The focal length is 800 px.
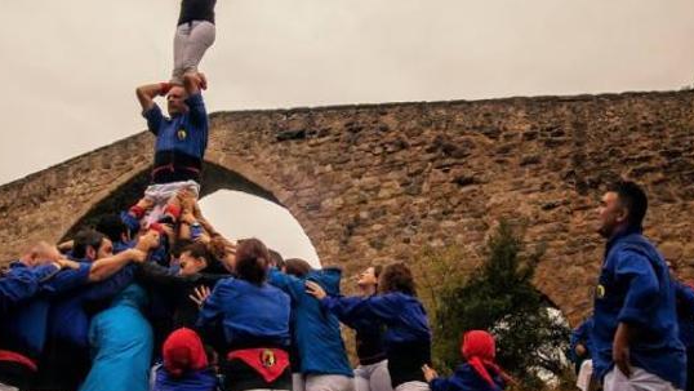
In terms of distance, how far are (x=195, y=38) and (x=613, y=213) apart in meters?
3.73

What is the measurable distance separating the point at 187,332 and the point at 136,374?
37cm

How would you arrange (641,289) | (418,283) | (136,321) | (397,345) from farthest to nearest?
(418,283) > (397,345) > (136,321) > (641,289)

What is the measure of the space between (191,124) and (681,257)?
27.3 ft

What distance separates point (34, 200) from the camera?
16112mm

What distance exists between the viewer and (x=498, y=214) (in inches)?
499

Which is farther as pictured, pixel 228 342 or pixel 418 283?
pixel 418 283

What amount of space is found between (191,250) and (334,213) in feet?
28.6

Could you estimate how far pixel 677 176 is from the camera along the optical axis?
1223 centimetres

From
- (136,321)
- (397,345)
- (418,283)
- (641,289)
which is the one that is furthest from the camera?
(418,283)

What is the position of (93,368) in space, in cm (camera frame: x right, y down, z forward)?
(-131, 89, 411)

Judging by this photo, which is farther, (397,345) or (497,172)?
(497,172)

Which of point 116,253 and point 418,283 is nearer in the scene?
point 116,253

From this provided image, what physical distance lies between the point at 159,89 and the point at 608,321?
3944 millimetres

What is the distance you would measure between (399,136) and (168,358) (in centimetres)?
995

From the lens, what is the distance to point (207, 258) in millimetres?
4782

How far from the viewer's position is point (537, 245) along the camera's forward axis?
1227 centimetres

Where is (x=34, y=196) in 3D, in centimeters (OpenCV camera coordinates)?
(-642, 3, 1614)

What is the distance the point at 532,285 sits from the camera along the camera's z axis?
36.6 ft

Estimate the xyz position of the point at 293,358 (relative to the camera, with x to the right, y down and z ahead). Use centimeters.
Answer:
(-33, 100, 497)

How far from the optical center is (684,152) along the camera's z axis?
1232 centimetres

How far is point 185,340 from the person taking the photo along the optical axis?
13.2 feet

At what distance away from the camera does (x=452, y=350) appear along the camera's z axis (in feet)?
32.9
